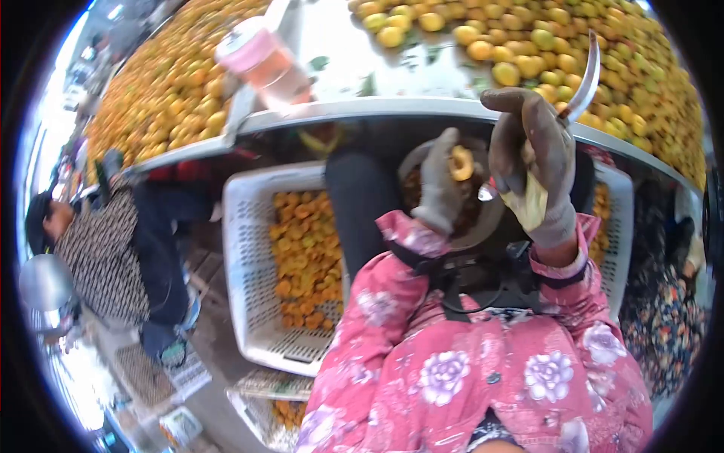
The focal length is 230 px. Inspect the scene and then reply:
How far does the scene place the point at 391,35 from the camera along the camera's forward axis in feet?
0.97

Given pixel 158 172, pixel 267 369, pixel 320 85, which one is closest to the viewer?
pixel 320 85

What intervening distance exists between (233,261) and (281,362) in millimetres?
318

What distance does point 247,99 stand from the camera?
0.34 meters

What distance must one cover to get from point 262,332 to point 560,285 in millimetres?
816

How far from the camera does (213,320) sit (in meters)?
0.96

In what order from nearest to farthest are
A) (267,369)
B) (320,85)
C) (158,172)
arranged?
1. (320,85)
2. (158,172)
3. (267,369)

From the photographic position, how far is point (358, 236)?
1.027 feet

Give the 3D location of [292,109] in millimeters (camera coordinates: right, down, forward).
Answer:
(-114, -167, 299)

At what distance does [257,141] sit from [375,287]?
2.136ft

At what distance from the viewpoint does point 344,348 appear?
0.27m

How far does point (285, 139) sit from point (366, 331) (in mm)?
674

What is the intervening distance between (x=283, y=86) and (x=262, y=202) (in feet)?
1.71

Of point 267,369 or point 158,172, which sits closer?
point 158,172

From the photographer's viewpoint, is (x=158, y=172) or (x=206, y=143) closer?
(x=206, y=143)

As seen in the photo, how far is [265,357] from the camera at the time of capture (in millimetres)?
545

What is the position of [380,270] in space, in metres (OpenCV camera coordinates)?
(0.013, 0.062, 0.293)

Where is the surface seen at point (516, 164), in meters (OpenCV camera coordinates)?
(0.111, -0.044, 0.146)

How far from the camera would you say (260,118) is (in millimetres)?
301

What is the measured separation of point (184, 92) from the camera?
38.9 centimetres

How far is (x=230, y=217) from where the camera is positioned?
55.4 cm

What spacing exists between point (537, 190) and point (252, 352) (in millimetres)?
760
